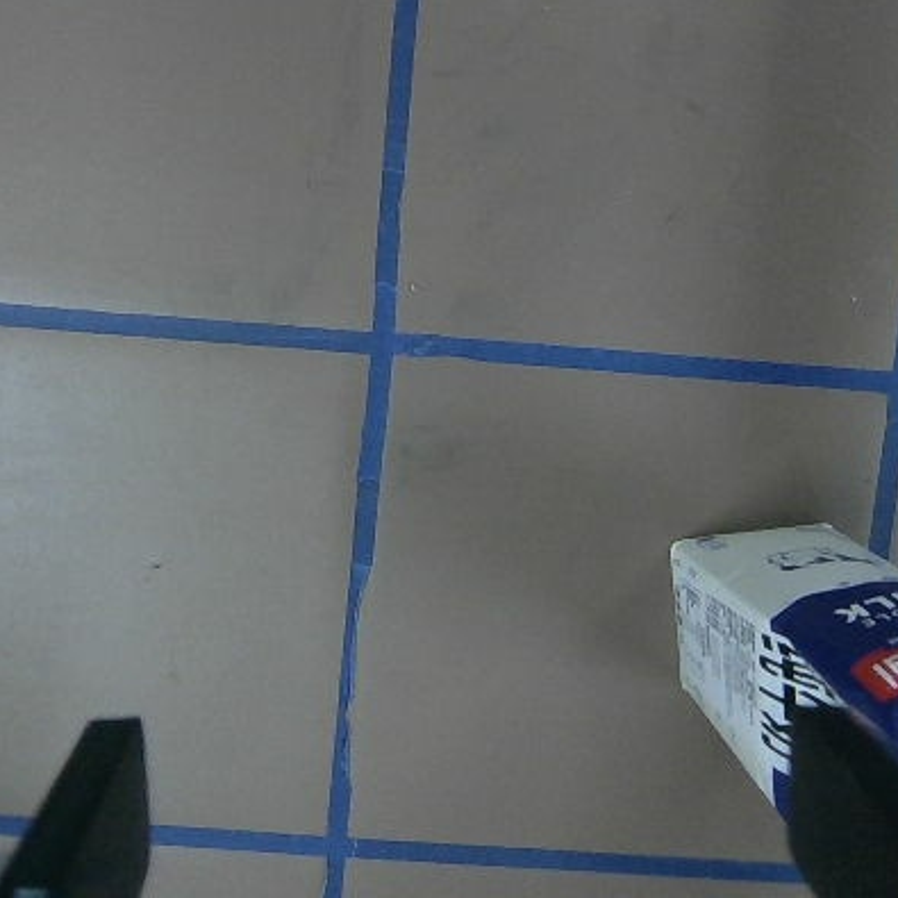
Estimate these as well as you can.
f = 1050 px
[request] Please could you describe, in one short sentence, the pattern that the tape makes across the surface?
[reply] The tape forms a grid of crossing lines.
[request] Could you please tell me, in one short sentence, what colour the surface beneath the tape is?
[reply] The surface is a greyish-brown colour.
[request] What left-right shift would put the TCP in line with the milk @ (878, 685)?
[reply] Close to 0.139 m to the right.
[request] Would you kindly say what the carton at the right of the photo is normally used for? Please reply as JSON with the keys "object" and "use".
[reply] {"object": "carton", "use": "holding and pouring milk"}
